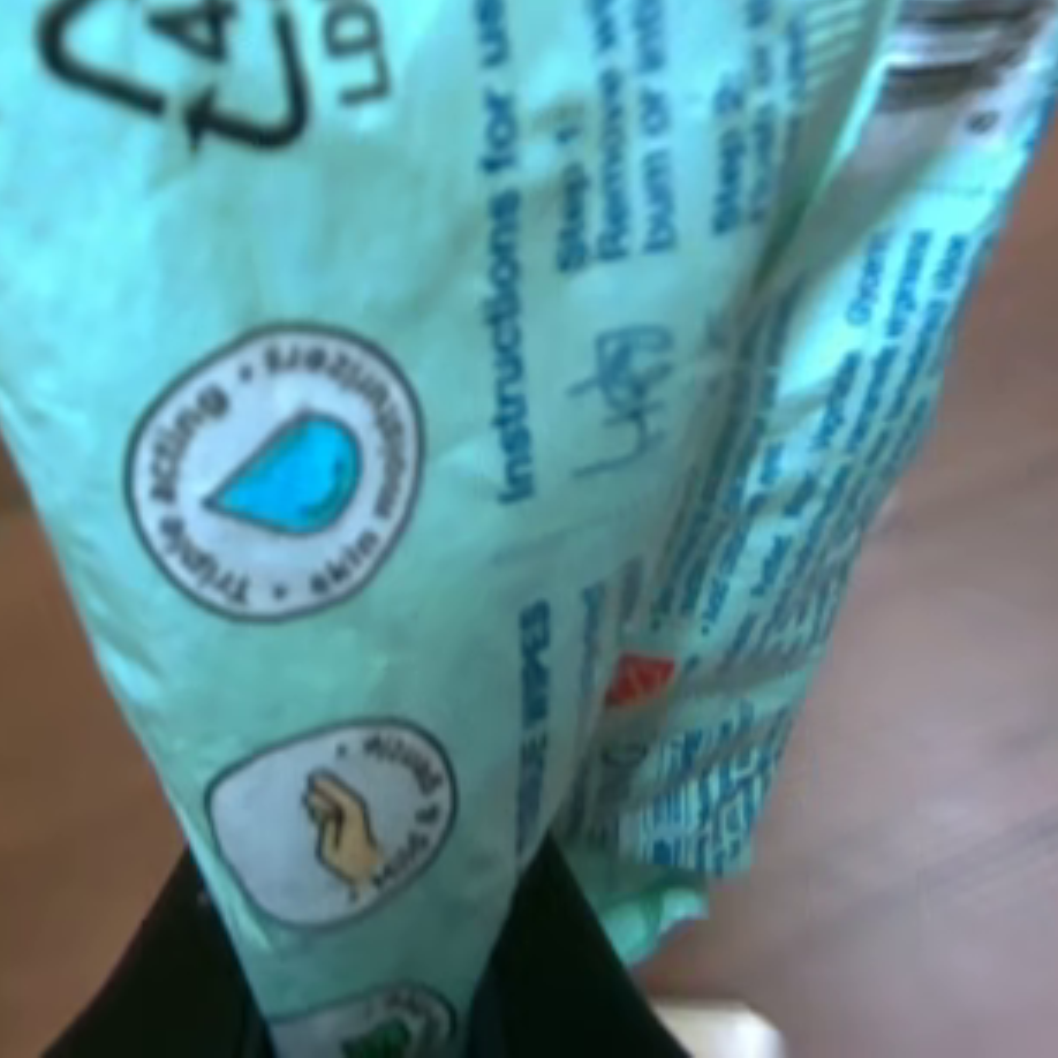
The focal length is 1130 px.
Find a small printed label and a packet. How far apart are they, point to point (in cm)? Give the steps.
Small printed label: at (337, 803), depth ≈ 6.0 cm
Packet: at (468, 140), depth ≈ 5.0 cm
Offset in the image plane ≈ 3.3 cm
Depth offset = 6.0 - 5.0 = 1.0 cm
Total distance = sqrt(offset in the image plane^2 + depth offset^2) = sqrt(3.3^2 + 1.0^2) = 3.4 cm
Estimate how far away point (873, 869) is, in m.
0.399
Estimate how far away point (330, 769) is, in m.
0.059
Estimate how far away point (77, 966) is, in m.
0.488
